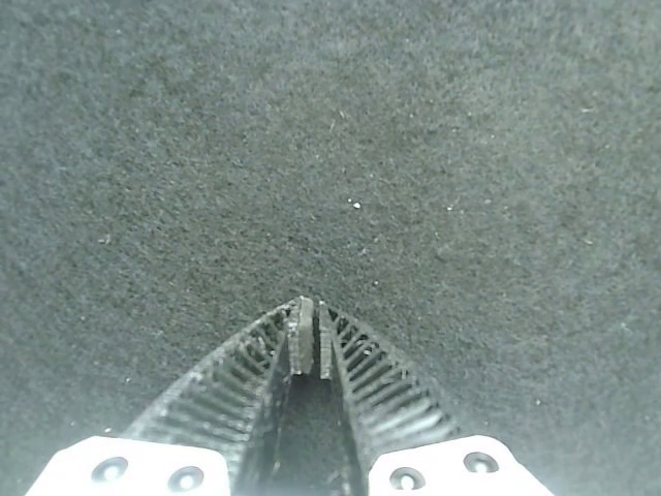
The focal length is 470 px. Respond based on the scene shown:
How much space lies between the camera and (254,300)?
12.5cm

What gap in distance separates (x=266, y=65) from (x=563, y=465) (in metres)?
0.13

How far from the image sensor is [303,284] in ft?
0.41

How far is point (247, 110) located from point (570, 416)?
0.11 metres

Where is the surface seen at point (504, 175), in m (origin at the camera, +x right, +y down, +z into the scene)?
(0.045, -0.017, 0.119)

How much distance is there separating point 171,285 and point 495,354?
0.09 metres

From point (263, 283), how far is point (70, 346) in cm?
5.6

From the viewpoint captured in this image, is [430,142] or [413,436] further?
[430,142]

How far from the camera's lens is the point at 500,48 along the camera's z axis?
0.12m

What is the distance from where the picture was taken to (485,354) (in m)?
0.12

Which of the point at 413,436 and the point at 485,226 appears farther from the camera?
the point at 485,226

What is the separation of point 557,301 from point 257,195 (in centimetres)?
8.1

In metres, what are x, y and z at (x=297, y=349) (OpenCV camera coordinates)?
(-0.007, 0.026, 0.111)

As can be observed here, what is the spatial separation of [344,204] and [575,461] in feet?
0.29

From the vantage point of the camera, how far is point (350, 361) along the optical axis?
0.10 m

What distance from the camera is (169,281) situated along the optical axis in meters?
0.13

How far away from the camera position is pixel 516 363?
12.0 centimetres

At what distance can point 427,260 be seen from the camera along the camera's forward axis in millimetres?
121

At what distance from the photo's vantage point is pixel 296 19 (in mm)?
123

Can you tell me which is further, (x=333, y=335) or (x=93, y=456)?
(x=333, y=335)

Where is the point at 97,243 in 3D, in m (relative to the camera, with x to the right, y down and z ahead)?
(-0.063, 0.001, 0.129)
